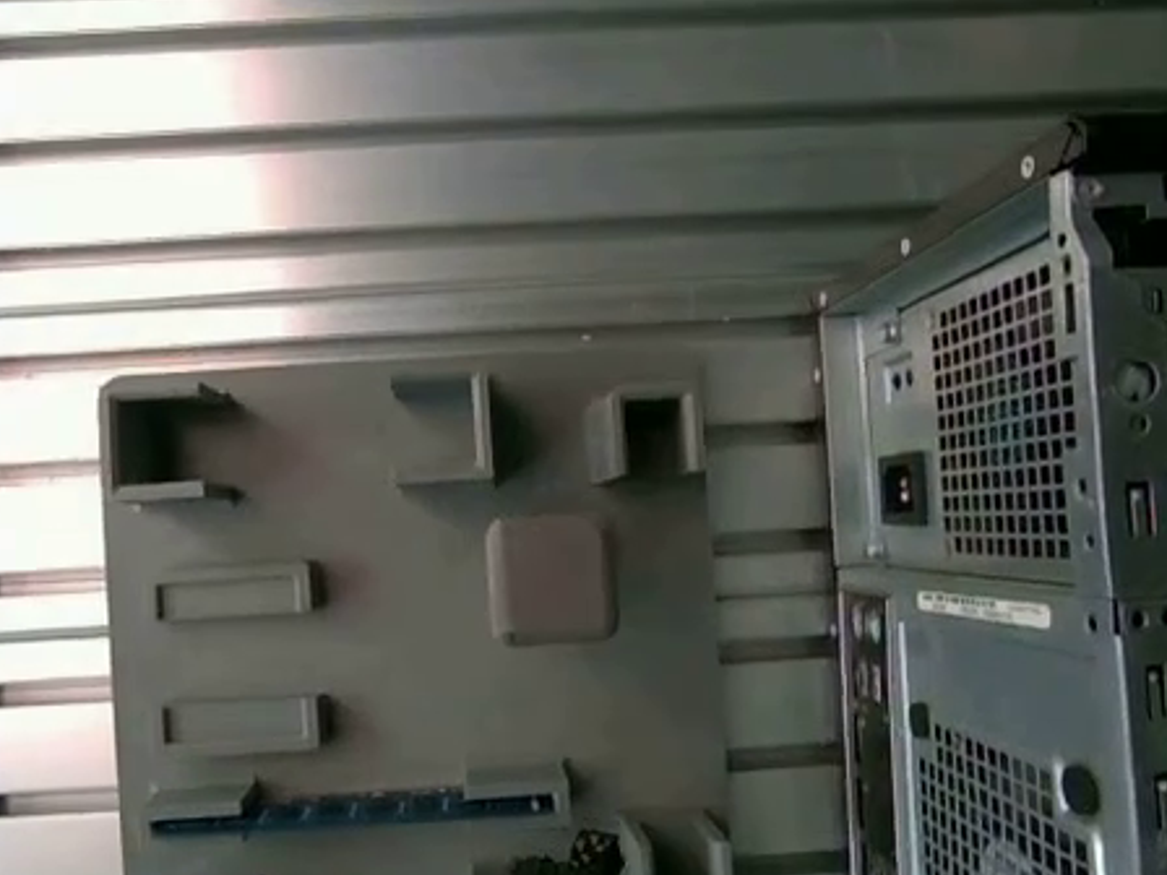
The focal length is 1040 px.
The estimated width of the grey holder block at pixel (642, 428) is 1.6 inches.
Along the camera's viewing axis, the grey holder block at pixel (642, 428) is 14.2 inches out.
